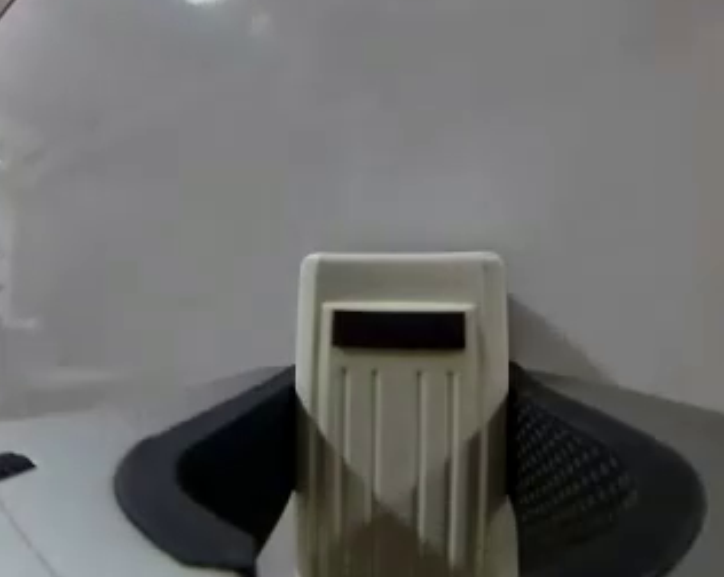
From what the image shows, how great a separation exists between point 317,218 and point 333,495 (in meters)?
0.09

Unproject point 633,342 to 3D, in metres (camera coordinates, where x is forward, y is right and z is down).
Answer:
(0.095, 0.085, 0.023)

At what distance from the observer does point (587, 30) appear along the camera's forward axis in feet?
0.29

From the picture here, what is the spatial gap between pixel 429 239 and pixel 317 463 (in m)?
0.07

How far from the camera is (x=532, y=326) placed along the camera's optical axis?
112 millimetres

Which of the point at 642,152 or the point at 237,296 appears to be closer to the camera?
the point at 642,152

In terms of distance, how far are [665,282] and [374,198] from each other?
0.10 m

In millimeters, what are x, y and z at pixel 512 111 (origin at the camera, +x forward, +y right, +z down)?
(102, 53, -60)

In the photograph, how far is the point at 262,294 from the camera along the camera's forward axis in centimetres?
13.6

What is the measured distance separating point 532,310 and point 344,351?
0.200 feet

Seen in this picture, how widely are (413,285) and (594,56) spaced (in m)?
0.11

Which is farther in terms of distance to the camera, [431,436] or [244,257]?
[244,257]

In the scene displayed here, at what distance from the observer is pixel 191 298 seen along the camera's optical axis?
0.488 ft

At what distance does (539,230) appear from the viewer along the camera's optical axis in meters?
0.10

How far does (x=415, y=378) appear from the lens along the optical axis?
0.09m

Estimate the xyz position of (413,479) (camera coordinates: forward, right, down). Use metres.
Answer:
(0.092, 0.013, 0.052)

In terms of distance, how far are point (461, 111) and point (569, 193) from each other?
48 millimetres

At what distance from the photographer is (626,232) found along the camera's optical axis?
9.3 centimetres

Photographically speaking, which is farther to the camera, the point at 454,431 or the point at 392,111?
the point at 392,111

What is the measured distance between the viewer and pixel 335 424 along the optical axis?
95 mm

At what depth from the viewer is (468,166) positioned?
0.11 meters
